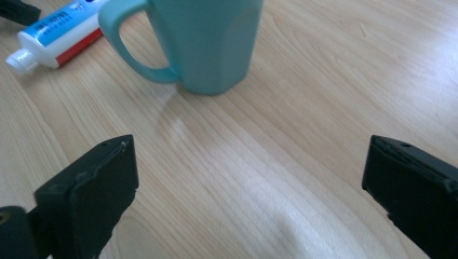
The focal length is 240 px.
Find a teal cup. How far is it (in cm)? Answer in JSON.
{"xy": [205, 29], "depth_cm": 14.4}
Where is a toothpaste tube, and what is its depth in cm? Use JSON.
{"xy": [54, 39], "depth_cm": 20.9}
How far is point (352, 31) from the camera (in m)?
0.25
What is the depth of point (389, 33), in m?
0.25
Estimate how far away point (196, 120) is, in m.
0.20
